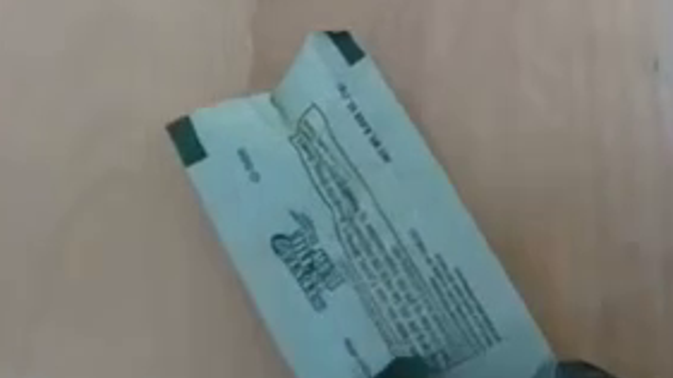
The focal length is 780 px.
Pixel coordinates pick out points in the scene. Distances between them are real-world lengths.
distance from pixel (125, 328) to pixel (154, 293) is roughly 7 millimetres
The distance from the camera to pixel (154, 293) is 99 millimetres.
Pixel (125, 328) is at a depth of 101 millimetres.
